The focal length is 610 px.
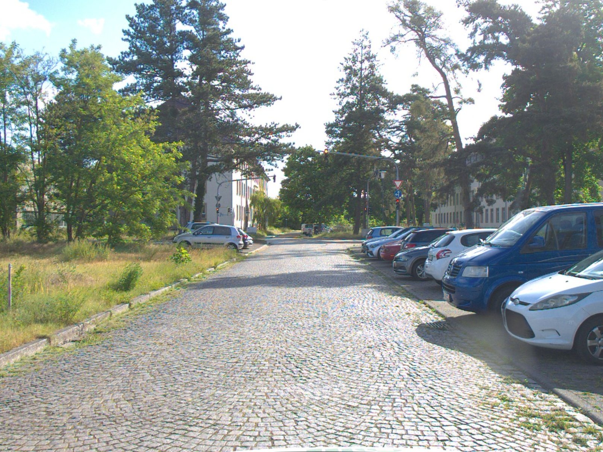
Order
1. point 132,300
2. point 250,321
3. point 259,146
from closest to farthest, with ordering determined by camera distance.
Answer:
1. point 250,321
2. point 132,300
3. point 259,146

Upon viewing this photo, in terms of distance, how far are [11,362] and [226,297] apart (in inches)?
248

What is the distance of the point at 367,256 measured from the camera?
3142cm

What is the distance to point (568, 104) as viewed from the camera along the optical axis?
34829mm

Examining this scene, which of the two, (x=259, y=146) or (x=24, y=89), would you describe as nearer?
(x=24, y=89)

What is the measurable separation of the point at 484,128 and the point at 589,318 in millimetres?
29457

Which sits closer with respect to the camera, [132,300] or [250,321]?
[250,321]

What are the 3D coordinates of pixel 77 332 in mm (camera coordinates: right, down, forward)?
(-3408, 1534, 9383)

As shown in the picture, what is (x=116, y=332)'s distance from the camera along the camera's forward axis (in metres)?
9.70

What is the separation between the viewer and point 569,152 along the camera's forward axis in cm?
4470

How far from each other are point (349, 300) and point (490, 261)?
3761 mm

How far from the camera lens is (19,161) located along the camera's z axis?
95.6 ft

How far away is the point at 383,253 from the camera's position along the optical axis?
78.4 feet

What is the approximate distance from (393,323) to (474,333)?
51.7 inches

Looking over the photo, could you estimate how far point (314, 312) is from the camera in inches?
426

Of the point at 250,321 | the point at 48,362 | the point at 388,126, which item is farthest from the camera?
the point at 388,126

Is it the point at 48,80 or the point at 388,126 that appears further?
the point at 388,126

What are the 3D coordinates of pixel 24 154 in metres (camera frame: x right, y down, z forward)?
(-15.46, -3.77, 34.48)

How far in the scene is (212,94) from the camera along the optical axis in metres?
49.3

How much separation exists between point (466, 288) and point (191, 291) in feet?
23.9

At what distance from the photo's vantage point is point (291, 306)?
11526 millimetres

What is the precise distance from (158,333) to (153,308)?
128 inches

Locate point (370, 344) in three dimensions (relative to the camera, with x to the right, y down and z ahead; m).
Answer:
(0.92, 1.50, 8.08)
